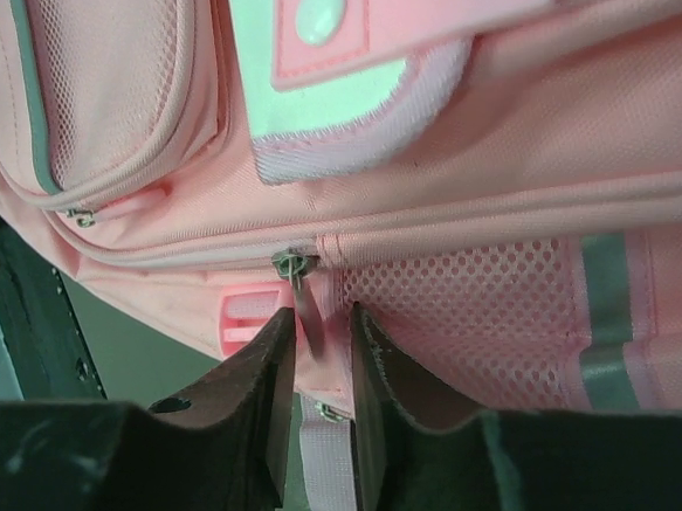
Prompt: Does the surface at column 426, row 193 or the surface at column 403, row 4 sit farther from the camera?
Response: the surface at column 426, row 193

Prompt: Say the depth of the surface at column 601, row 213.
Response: 9.5cm

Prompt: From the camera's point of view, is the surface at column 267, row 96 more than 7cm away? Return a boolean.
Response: true

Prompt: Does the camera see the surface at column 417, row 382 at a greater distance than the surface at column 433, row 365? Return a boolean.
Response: false

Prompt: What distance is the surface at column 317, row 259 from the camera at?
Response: 13.7cm

